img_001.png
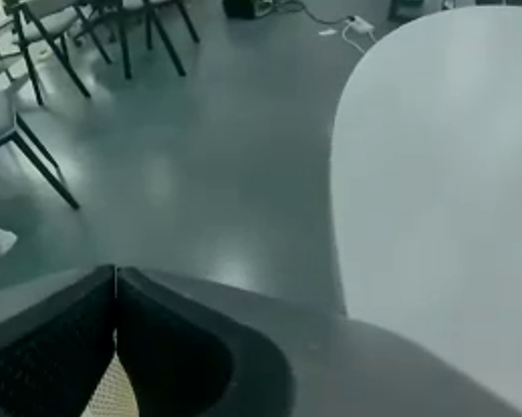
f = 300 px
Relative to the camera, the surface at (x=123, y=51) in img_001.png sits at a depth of 4.7 feet.
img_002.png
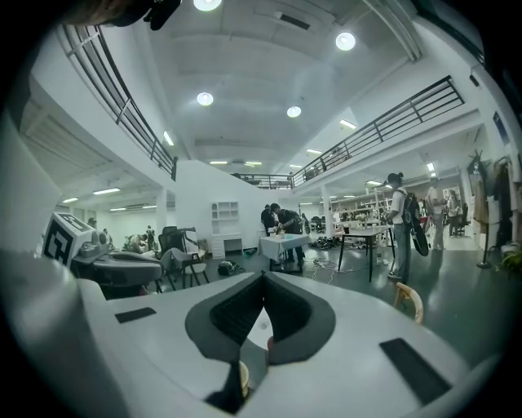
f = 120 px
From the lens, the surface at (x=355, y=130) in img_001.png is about 0.6 feet away.
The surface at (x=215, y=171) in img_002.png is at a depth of 15.3 feet.
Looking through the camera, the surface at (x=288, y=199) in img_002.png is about 24.0 feet away.
